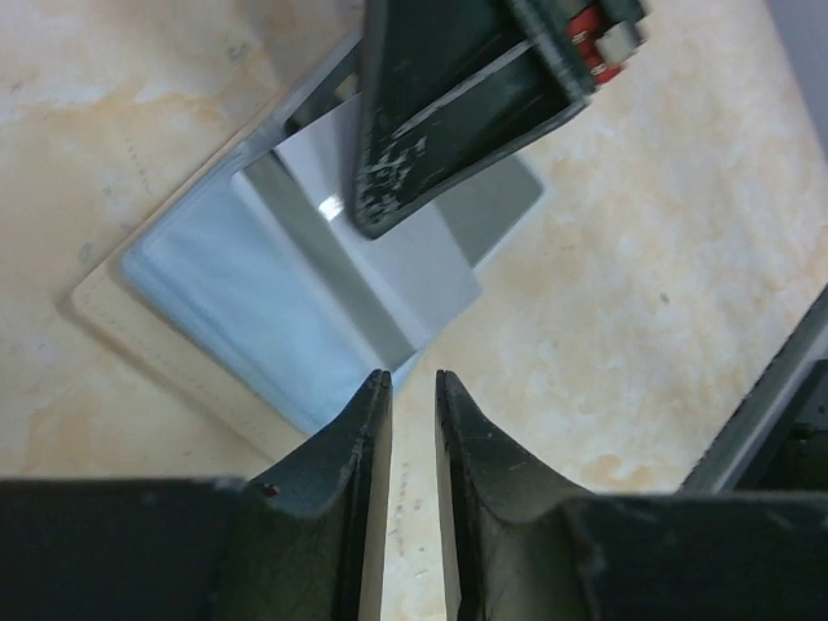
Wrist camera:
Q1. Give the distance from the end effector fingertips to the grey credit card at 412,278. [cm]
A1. approx 6.4 centimetres

